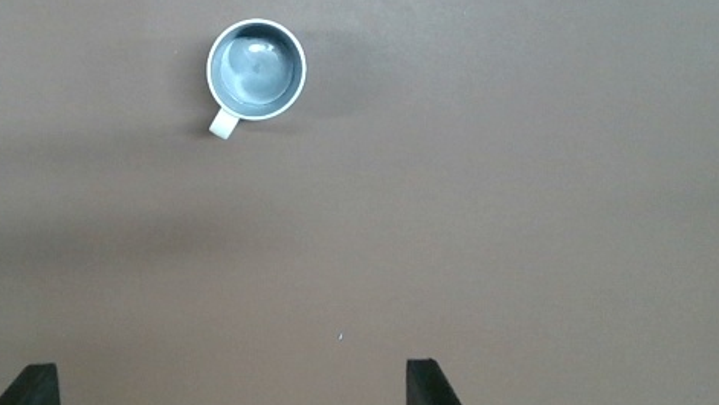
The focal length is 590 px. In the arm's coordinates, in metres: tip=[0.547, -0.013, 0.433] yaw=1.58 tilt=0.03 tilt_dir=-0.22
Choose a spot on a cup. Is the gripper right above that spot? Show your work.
Cup: at (258, 64)
Where the gripper would land: (262, 149)
Gap right in the picture ~ -0.002 m
Gap up in the picture ~ 0.085 m
Picture right, in the arm's axes = (cos(yaw), sin(yaw)) = (cos(1.58), sin(1.58)) = (-0.009, 1.000)
Picture up, in the arm's axes = (-sin(yaw), cos(yaw)) = (-1.000, -0.009)
Move = gap right * picture right + gap up * picture up = -0.002 * (-0.009, 1.000) + 0.085 * (-1.000, -0.009) = (-0.085, -0.003) m
Target = tip + move = (0.547, -0.013) + (-0.085, -0.003) = (0.462, -0.016) m
Length of the move = sqrt((-0.085)**2 + (-0.003)**2) = 0.085 m
Lined up (within 0.02 m)? 0.085 >= 0.02, so no
